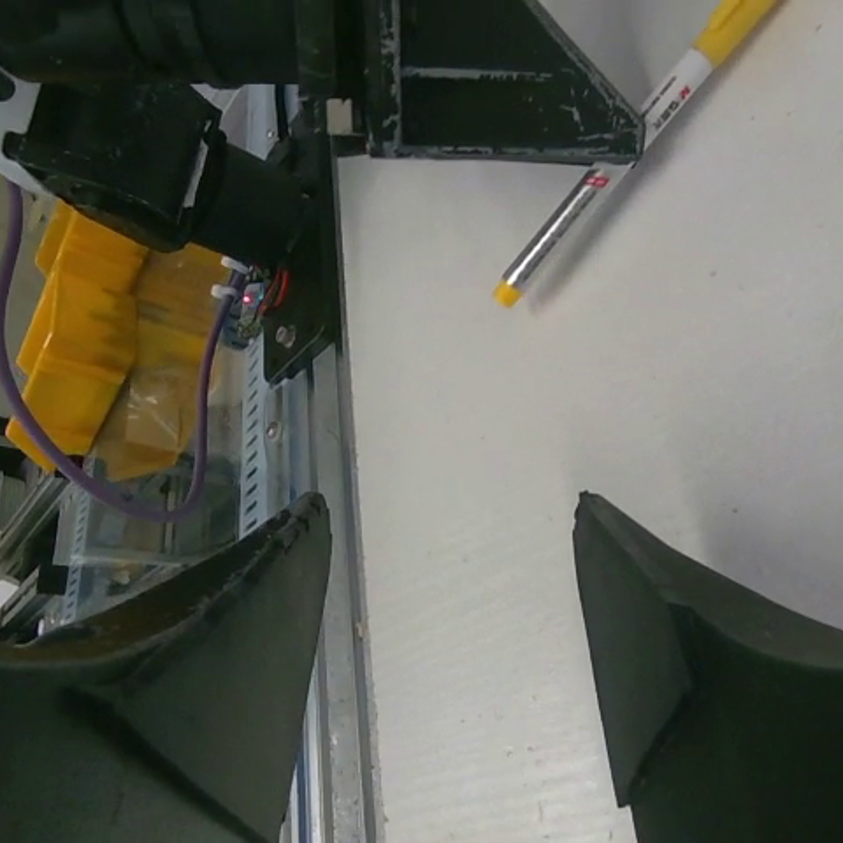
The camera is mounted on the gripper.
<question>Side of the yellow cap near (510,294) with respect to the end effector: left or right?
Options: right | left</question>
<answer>right</answer>
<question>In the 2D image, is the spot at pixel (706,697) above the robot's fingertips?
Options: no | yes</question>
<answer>no</answer>
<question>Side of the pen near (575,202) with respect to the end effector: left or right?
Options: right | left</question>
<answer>right</answer>
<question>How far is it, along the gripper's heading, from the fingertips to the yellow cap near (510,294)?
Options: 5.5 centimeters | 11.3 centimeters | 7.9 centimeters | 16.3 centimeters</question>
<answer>11.3 centimeters</answer>
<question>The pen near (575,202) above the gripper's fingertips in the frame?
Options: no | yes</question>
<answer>yes</answer>
